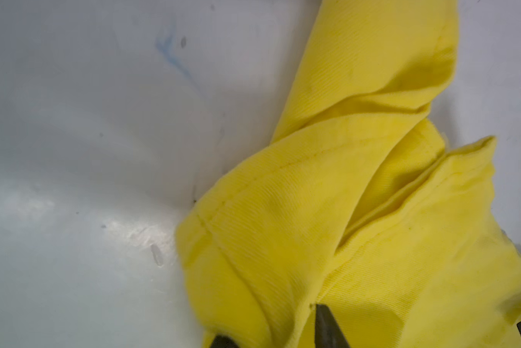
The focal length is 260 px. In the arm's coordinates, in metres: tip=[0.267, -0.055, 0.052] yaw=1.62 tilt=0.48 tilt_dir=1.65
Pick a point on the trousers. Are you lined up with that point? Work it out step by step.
Trousers: pixel (371, 218)
Going straight down, the gripper lands at: (223, 239)
Gap right in the picture: about 0.081 m
Gap up in the picture: about -0.002 m
Picture right, in the arm's axes = (cos(yaw), sin(yaw)) = (cos(1.62), sin(1.62)) = (-0.049, 0.999)
Picture up, in the arm's axes = (-sin(yaw), cos(yaw)) = (-0.999, -0.049)
Move = gap right * picture right + gap up * picture up = 0.081 * (-0.049, 0.999) + (-0.002) * (-0.999, -0.049) = (-0.002, 0.081) m
Target = tip + move = (0.267, -0.055) + (-0.002, 0.081) = (0.265, 0.026) m
Length of the move = sqrt((-0.002)^2 + 0.081^2) = 0.081 m
Lined up (within 0.02 m)? 0.081 >= 0.02, so no
